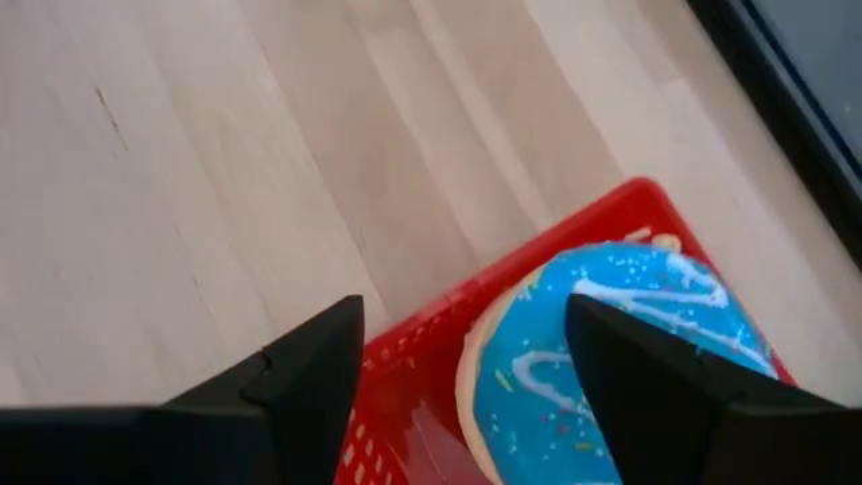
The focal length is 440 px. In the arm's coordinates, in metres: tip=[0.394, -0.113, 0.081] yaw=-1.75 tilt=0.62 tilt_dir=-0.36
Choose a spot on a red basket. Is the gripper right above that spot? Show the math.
Red basket: at (403, 391)
Spot straight below the gripper: (430, 328)
Gap right in the image ≈ -0.011 m
Gap up in the image ≈ -0.025 m
Image right, in the arm's axes = (cos(yaw), sin(yaw)) = (cos(-1.75), sin(-1.75)) = (-0.178, -0.984)
Image up, in the arm's axes = (-sin(yaw), cos(yaw)) = (0.984, -0.178)
Move = gap right × image right + gap up × image up = -0.011 × (-0.178, -0.984) + (-0.025) × (0.984, -0.178) = (-0.023, 0.015) m
New position = tip + move = (0.394, -0.113) + (-0.023, 0.015) = (0.371, -0.098) m
Distance to move = √((-0.023)² + 0.015²) = 0.027 m
Lined up (within 0.02 m)? 0.027 ≥ 0.02, so no
